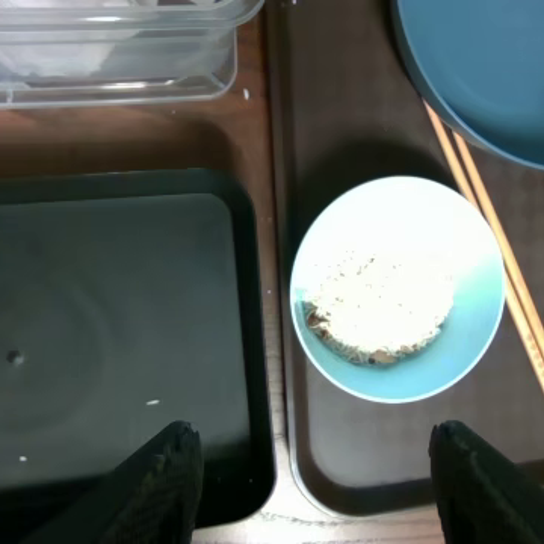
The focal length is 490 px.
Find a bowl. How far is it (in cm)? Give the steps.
Position in the image: (396, 213)
Endpoints: (397, 177), (397, 402)
Apparent size = 402 − 177 = 225 px
Actual size ≈ 11.9 cm
Depth = focal length × actual size ÷ apparent size = 490 × 11.9 ÷ 225 = 25.9 cm
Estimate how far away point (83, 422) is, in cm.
27.7
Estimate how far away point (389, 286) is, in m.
0.29
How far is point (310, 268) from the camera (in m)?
0.28
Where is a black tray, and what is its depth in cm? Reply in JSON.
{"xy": [85, 272], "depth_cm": 27.0}
